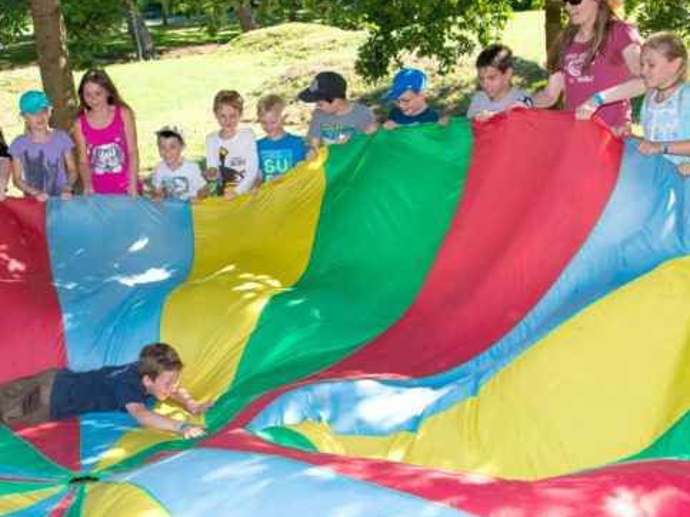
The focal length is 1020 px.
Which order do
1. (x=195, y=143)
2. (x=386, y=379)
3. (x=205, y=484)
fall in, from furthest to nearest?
(x=195, y=143) > (x=386, y=379) > (x=205, y=484)

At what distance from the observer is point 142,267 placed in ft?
17.9

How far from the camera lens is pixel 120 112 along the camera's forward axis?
223 inches

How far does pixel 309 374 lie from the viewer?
4.32 meters

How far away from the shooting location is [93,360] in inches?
194

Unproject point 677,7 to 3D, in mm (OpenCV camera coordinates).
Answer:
(3245, -2450, 10299)

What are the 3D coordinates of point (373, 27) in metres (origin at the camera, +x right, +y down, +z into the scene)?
(0.25, -2.06, 9.22)

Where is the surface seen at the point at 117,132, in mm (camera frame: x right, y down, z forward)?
(-1270, -708, 5659)

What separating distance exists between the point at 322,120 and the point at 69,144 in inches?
57.2

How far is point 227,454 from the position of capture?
318cm

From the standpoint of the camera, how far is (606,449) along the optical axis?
354cm

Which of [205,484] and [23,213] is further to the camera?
[23,213]

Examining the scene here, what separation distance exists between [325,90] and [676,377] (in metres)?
2.76

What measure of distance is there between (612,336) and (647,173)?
883mm

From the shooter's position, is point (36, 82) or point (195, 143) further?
point (36, 82)

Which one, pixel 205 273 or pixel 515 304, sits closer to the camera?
pixel 515 304

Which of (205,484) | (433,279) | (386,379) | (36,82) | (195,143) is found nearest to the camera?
(205,484)

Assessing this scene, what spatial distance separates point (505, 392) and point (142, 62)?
18372mm

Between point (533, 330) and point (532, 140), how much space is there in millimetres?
1094

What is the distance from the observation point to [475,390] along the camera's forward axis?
156 inches

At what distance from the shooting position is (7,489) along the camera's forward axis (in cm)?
356

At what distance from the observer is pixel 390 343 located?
4522 mm

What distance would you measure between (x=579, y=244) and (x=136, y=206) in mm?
2486
